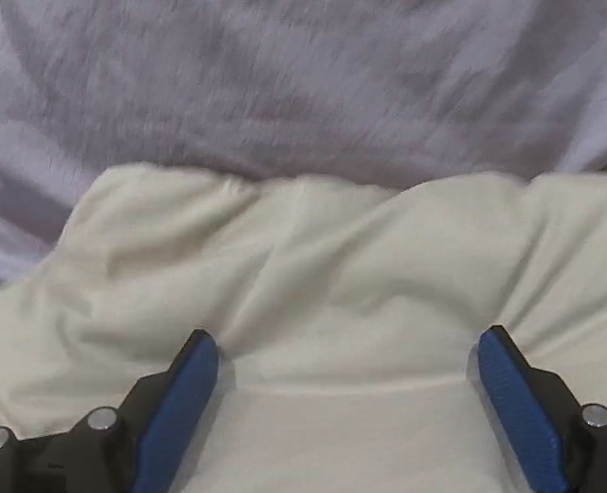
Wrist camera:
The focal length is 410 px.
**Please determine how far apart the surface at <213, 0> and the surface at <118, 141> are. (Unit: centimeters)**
9.1 centimeters

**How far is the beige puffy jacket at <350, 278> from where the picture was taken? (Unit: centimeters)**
13.1 centimeters

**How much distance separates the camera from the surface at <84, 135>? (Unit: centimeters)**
20.5 centimeters

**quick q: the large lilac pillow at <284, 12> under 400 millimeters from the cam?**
yep

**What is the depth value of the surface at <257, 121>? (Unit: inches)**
7.5 inches

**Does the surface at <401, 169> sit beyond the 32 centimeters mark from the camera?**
nope

